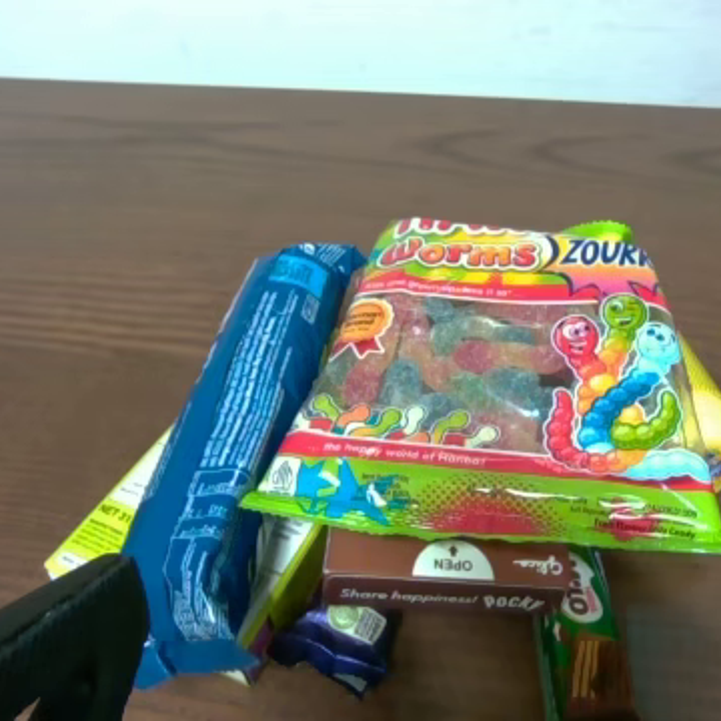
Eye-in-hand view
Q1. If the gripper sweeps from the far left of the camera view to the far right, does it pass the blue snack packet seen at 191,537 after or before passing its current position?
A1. before

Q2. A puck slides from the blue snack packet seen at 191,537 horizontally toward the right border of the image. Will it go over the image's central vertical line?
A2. yes

